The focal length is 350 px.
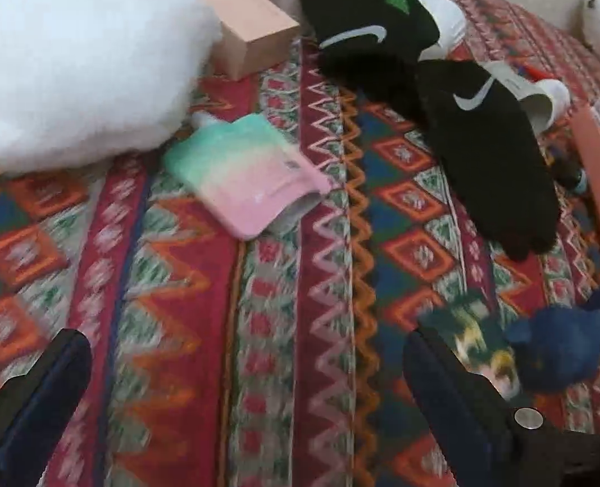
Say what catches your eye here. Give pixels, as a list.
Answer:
- patterned red bedspread (192, 338)
- small bottle (572, 176)
- white plush cushion (53, 56)
- dark blue soft toy (570, 344)
- small picture card (480, 338)
- pink box (243, 12)

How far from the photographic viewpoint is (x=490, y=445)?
56 mm

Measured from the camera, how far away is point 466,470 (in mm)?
59

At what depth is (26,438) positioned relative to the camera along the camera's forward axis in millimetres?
49

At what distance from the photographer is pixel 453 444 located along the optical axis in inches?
2.68

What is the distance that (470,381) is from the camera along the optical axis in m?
0.075

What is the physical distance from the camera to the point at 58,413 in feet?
0.216
